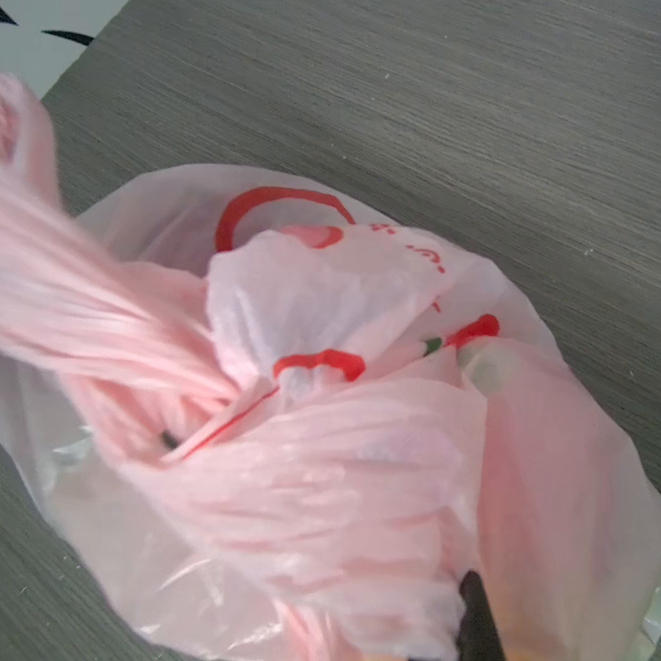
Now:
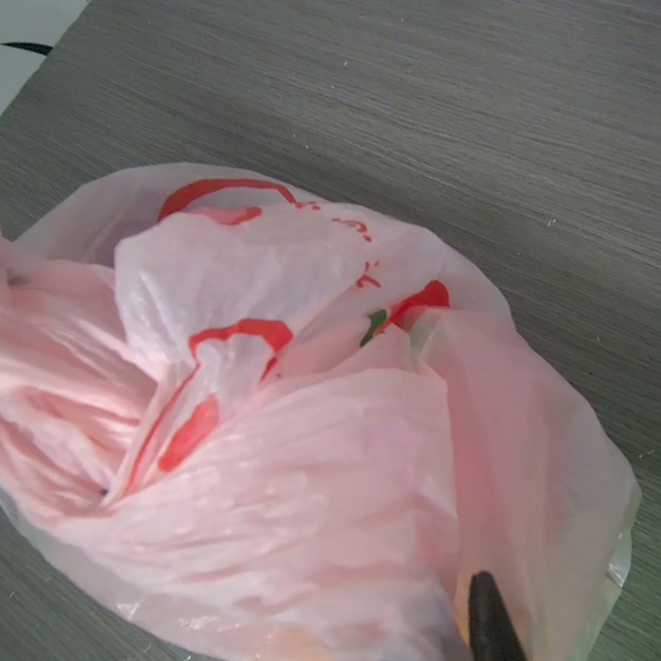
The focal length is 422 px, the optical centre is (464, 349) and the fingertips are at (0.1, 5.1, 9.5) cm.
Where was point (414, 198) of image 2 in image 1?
[450, 217]
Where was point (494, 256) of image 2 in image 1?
[530, 281]
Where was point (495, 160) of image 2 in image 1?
[533, 184]
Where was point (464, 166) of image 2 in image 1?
[502, 188]
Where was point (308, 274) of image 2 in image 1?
[388, 306]
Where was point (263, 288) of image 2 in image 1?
[347, 317]
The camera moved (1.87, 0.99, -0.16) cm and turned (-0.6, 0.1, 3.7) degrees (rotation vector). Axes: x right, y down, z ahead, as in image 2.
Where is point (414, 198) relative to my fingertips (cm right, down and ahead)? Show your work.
Same point in image 1: (450, 217)
Lens distortion: small
With the camera's turn undone = (450, 217) rotated by (0.6, -0.1, -3.7) degrees = (441, 213)
Disparity in x = 441 - 414 = 27 px
Pixels from centre = 441 - 464 = -23 px
Depth = (focal length * move right - pixels from centre * move ahead) / disparity = (422 * 1.87 - (-23) * (-0.16)) / 27 = (789.14 - 3.68) / 27 = 785.46 / 27 = 29.1 cm
Right of the camera ~ -3.4 cm
Down from the camera ~ -9.7 cm
Offset = (right, down, depth) - fingertips = (-3.4, -9.7, 29.1) - (0.1, 5.1, 9.5) = (-3.5, -14.8, 19.6) cm
Between the fingers? no
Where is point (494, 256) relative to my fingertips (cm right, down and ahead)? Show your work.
Same point in image 1: (530, 281)
Lens distortion: small
With the camera's turn undone = (530, 281) rotated by (0.6, -0.1, -3.7) degrees = (525, 272)
Disparity in x = 525 - 494 = 31 px
Pixels from centre = 525 - 464 = 61 px
Depth = (focal length * move right - pixels from centre * move ahead) / disparity = (422 * 1.87 - 61 * (-0.16)) / 31 = (789.14 - (-9.76)) / 31 = 798.9 / 31 = 25.8 cm
Right of the camera ~ 1.9 cm
Down from the camera ~ -5.3 cm
Offset = (right, down, depth) - fingertips = (1.9, -5.3, 25.8) - (0.1, 5.1, 9.5) = (1.8, -10.4, 16.3) cm
Between the fingers? no
